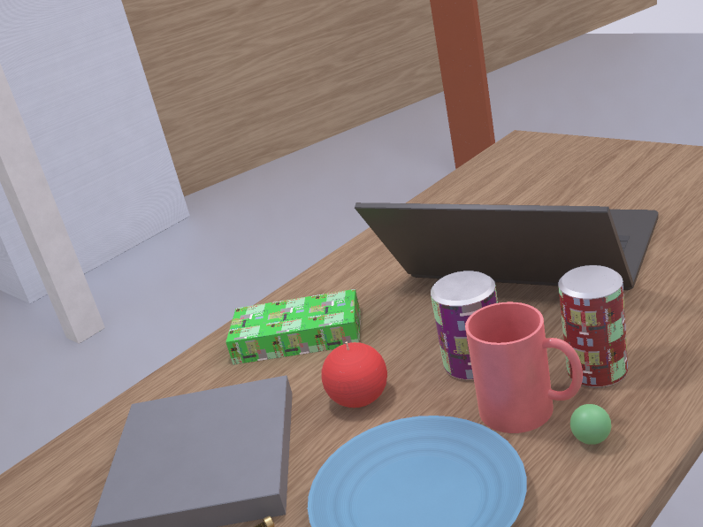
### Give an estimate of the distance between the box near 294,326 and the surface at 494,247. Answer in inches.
11.0 in

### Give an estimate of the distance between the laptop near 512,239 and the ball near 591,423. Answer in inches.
11.2 in

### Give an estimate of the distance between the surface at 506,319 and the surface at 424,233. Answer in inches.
8.5 in

